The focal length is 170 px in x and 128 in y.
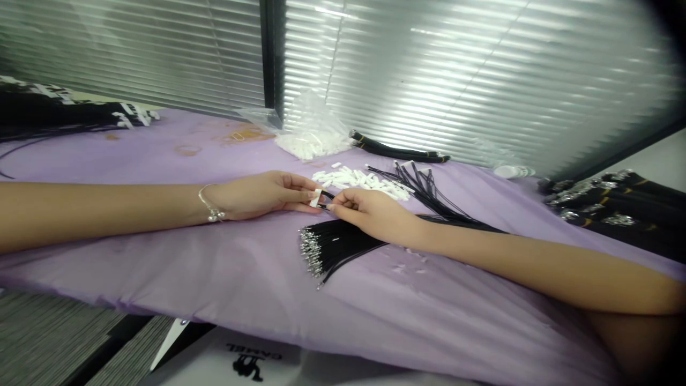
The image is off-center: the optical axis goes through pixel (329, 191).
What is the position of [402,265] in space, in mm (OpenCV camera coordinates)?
(79, 106, 183)

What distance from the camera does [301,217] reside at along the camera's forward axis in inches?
8.60

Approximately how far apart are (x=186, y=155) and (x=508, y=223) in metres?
0.586

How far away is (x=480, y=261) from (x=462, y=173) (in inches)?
16.17

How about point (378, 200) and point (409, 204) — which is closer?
point (378, 200)

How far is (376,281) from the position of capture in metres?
0.161

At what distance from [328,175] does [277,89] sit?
0.445 m

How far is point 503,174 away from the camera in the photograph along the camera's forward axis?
19.61 inches

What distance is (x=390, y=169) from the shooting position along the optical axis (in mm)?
423

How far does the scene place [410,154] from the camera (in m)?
0.522

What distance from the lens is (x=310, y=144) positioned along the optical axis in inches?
17.07

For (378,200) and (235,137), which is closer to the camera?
(378,200)

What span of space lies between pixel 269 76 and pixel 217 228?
1.874ft

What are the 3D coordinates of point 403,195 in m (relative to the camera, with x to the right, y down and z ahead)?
(0.136, 0.007, 0.311)

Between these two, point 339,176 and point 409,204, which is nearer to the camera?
point 409,204

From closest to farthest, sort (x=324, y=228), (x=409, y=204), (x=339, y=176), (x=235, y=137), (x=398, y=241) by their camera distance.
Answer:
(x=398, y=241)
(x=324, y=228)
(x=409, y=204)
(x=339, y=176)
(x=235, y=137)

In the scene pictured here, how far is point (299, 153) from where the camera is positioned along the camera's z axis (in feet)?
1.316

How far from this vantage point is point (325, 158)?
40.7cm

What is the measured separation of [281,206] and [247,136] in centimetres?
36.6

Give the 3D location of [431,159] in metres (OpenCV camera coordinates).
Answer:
(0.323, -0.139, 0.533)

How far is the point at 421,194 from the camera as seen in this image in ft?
1.062

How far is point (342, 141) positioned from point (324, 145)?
9.0 cm

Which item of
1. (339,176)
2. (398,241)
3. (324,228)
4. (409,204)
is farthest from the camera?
(339,176)
